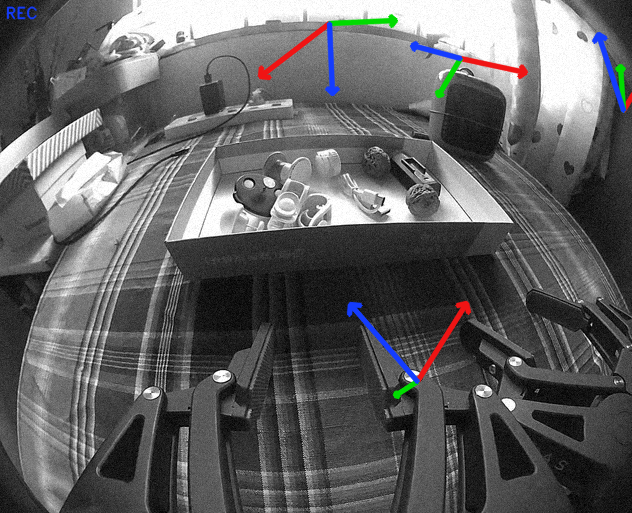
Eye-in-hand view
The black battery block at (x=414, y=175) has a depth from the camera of 20.2cm.
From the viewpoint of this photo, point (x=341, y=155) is 23.7cm away.
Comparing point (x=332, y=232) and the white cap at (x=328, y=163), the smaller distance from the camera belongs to point (x=332, y=232).
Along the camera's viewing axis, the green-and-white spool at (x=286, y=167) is 19.0cm out.
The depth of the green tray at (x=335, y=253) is 14.3cm.
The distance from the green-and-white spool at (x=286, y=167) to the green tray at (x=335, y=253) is 9.7cm.
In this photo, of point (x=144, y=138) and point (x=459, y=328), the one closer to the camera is point (x=459, y=328).
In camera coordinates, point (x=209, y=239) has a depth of 12.5cm.
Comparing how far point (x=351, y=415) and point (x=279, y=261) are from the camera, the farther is point (x=279, y=261).
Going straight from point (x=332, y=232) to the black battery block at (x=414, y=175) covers 13.0cm.
